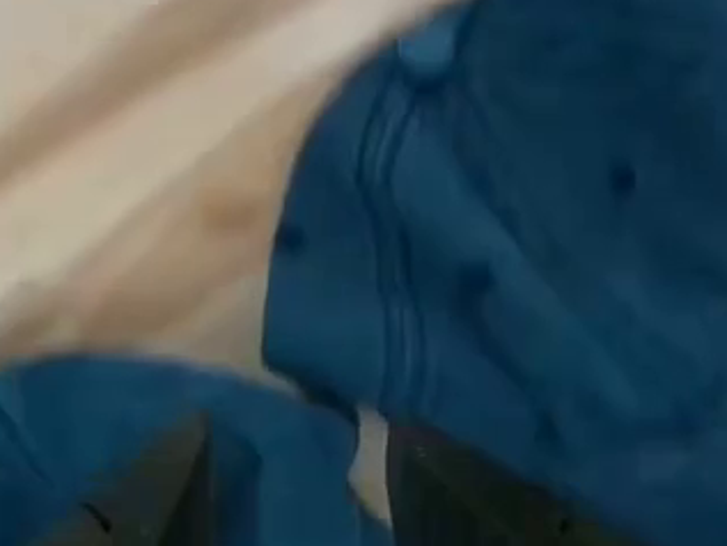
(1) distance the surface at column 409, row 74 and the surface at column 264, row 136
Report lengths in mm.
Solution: 51 mm
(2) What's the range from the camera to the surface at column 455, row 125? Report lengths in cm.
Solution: 22.6 cm
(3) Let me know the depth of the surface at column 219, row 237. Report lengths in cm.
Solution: 25.4 cm
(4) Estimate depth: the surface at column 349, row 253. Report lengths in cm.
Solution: 22.6 cm
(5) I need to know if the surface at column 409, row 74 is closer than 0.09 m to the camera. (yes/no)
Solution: no
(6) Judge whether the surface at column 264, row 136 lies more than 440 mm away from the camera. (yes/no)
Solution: no
